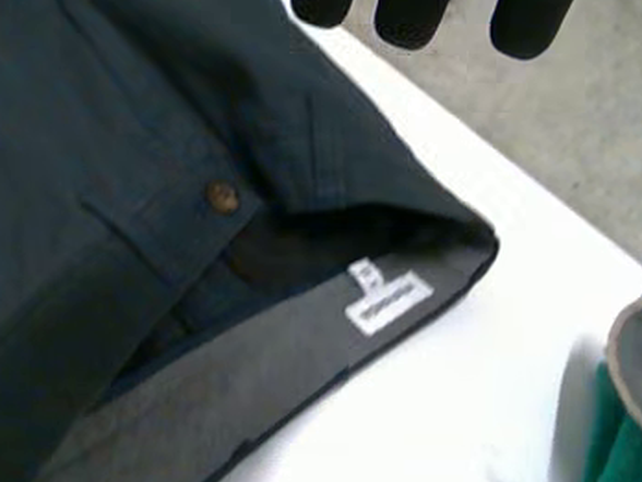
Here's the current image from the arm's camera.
From the camera, the surface at 567,290 is more distant than the surface at 120,344 by 270 mm.
The surface at 207,355 lies at roughly 282 mm from the camera.
The distance separating the surface at 118,423 and the surface at 69,418 is roughly 17 mm.
Measured from the camera, the closer of the surface at 69,418 and the surface at 532,135 is the surface at 69,418.
From the viewpoint of this photo, the surface at 220,438 is 260 mm away.
